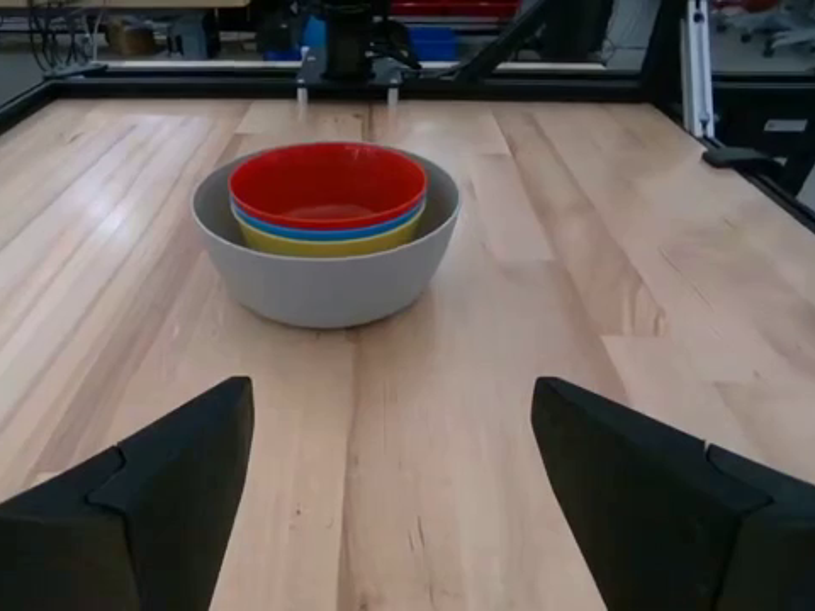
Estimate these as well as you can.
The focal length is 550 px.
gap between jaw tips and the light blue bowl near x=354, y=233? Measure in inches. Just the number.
7.0
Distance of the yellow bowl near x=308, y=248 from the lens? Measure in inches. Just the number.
11.0
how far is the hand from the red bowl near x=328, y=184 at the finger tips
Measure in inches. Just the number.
10.5
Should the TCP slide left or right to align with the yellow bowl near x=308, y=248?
left
